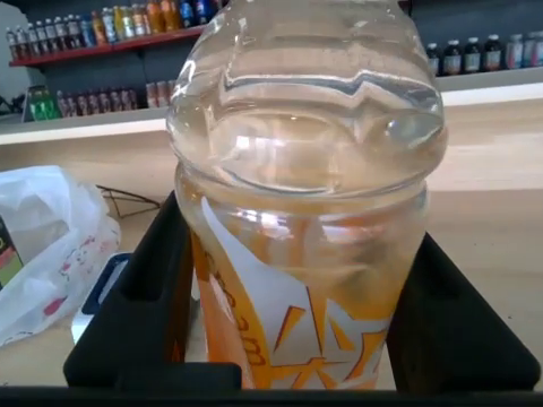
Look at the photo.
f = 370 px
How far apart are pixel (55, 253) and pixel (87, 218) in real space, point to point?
2.9 in

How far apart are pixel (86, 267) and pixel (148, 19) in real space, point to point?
71.9 in

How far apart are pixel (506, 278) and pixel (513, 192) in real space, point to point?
8.5 in

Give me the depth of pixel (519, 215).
19.4 in

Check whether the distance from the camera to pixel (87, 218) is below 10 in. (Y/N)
N

